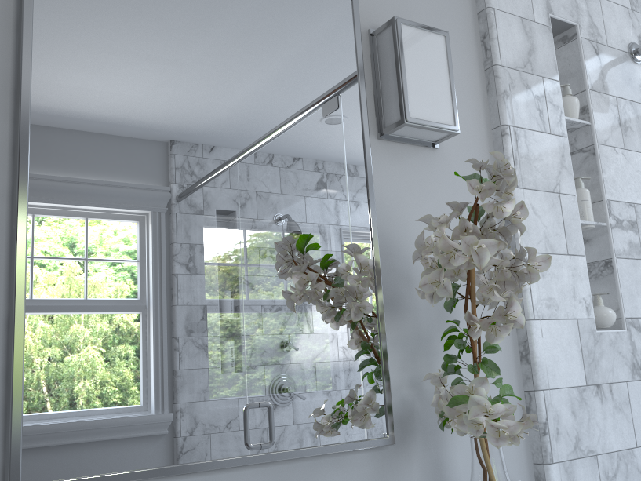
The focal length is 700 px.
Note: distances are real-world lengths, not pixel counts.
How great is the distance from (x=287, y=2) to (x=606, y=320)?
3.67 meters

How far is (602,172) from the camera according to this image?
4.93 metres

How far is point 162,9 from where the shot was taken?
4.22ft

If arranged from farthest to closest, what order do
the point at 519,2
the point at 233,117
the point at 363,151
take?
the point at 519,2
the point at 363,151
the point at 233,117

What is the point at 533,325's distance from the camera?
5.33ft

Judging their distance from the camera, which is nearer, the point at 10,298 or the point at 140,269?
the point at 10,298

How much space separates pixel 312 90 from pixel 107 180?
48 centimetres

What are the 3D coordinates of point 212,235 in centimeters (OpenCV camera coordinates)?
(-19, -1, 125)

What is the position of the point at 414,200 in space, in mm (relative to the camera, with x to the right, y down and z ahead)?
(212, -90, 1561)

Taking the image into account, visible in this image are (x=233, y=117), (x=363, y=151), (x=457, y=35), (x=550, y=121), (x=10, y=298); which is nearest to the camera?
(x=10, y=298)

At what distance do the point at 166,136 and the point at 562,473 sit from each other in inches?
143

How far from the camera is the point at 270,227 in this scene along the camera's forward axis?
4.32 feet

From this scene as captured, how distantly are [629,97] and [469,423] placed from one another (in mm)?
4623

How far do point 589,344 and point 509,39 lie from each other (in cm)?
264

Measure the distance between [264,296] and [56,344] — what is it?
0.37m

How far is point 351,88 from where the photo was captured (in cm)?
149

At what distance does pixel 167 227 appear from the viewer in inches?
47.5

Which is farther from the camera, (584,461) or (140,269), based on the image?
(584,461)

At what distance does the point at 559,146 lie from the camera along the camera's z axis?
5.15m

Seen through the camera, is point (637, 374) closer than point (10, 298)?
No

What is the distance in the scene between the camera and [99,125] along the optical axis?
1.18 m

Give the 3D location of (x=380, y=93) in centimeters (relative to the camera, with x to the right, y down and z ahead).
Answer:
(14, -33, 155)

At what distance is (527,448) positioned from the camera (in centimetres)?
159
